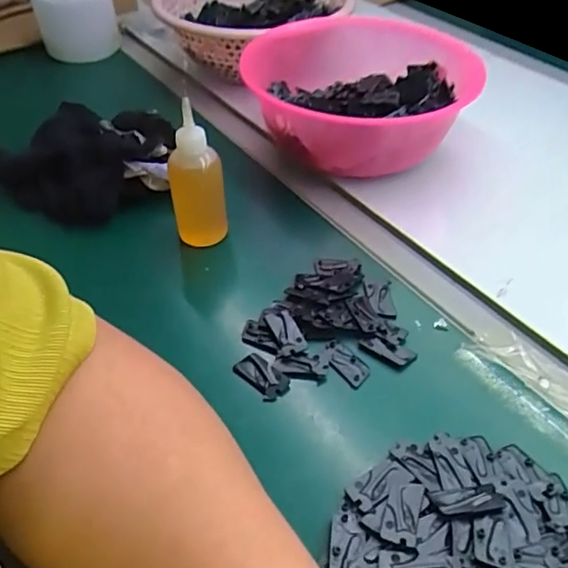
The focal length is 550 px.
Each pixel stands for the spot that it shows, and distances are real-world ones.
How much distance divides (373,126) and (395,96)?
0.123 m

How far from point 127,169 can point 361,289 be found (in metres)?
0.206

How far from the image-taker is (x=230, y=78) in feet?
1.802

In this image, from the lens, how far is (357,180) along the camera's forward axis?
44.4cm

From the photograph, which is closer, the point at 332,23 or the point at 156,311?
the point at 156,311

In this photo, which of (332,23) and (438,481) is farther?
(332,23)

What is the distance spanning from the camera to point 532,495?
27.4 cm

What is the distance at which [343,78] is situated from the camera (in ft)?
1.751

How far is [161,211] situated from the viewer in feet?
1.388

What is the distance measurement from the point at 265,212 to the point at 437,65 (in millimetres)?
204

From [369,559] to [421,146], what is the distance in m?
0.296

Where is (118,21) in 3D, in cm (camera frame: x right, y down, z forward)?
(-20.5, -32.5, 67.7)

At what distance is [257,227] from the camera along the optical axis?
41.5 centimetres

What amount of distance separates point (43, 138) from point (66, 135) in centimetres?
2.4

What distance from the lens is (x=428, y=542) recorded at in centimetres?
25.7

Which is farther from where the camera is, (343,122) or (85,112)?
(85,112)

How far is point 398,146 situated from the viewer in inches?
15.79

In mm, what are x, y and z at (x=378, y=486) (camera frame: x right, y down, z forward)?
(48, 104, 280)

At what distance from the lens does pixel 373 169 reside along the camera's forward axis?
432 mm

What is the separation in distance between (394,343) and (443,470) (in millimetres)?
85

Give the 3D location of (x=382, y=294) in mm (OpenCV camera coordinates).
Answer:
(68, 7, 375)

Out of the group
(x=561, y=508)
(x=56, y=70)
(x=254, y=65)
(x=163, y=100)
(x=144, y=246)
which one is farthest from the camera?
(x=56, y=70)

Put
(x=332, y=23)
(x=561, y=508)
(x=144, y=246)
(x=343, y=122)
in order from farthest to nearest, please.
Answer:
(x=332, y=23) > (x=144, y=246) > (x=343, y=122) > (x=561, y=508)
